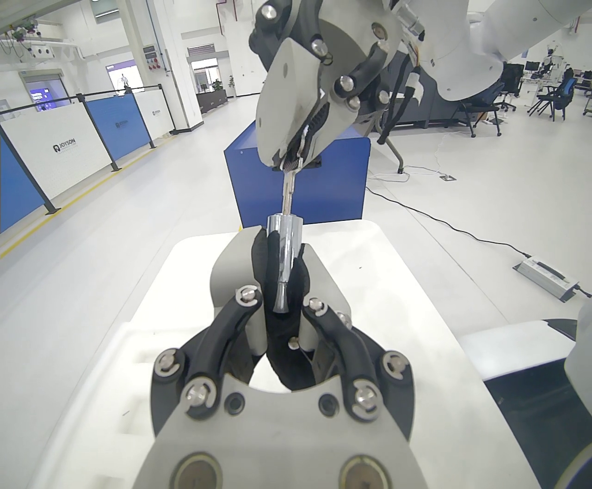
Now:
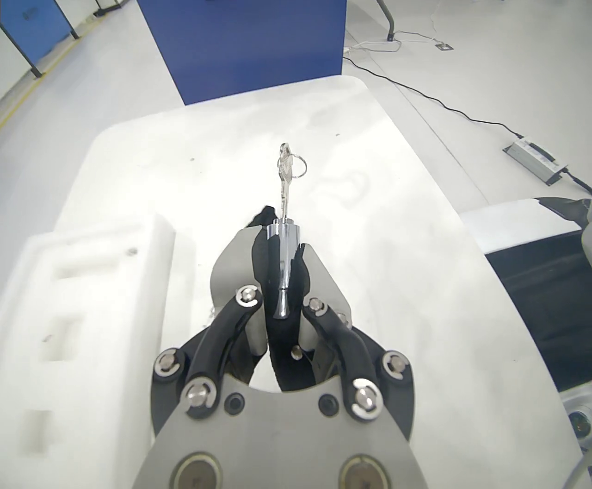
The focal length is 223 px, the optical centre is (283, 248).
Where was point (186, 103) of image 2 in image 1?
[244, 226]
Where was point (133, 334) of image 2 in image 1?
hidden
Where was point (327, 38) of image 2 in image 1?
[352, 194]
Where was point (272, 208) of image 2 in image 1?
hidden
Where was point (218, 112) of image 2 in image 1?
hidden
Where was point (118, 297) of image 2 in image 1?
hidden
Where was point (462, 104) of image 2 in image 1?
[468, 226]
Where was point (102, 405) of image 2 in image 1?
hidden
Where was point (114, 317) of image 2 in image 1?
hidden
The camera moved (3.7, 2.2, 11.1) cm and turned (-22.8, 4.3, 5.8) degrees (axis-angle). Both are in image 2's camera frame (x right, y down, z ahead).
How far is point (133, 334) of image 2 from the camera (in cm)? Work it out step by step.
Same point in image 1: hidden, so can't triangulate
Estimated depth ≈ 21.5 cm
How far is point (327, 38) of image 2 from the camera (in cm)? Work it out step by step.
Same point in image 1: (352, 194)
Lens distortion: too large to triangulate
Estimated depth ≈ 45.4 cm
